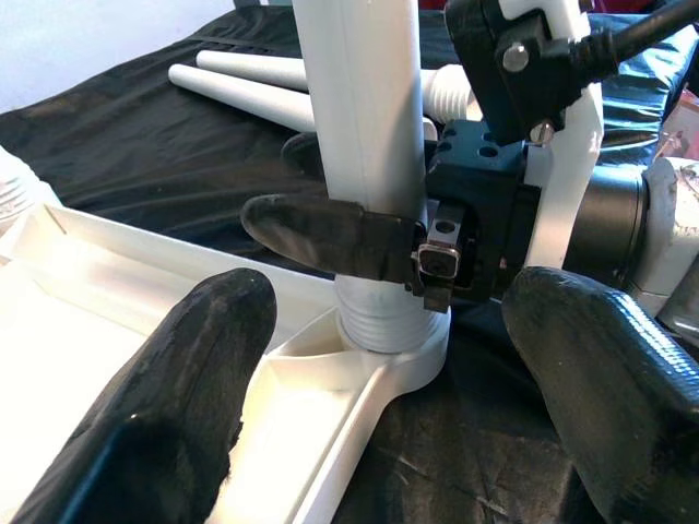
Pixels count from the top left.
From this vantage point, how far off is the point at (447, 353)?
21.5 cm

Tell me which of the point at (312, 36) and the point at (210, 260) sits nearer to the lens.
the point at (312, 36)

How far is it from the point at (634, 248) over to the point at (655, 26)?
6.7 cm

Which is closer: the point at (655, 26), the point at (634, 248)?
the point at (655, 26)

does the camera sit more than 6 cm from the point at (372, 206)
yes

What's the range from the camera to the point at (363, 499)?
18.2 cm

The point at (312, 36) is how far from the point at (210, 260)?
15.4 cm

